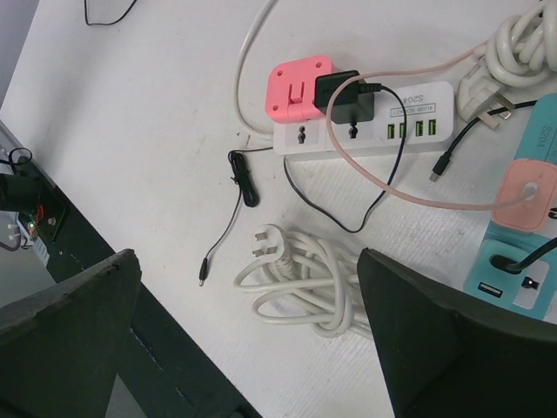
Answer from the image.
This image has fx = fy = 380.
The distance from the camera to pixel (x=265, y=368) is 38.4 cm.
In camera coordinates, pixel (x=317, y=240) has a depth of 34.2 cm.
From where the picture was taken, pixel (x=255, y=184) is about 41.1 cm away.
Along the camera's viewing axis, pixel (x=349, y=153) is 34.7 cm out.
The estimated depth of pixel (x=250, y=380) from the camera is 39.2 cm.
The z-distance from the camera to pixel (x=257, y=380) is 38.7 cm.
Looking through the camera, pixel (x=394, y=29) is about 35.2 cm away.
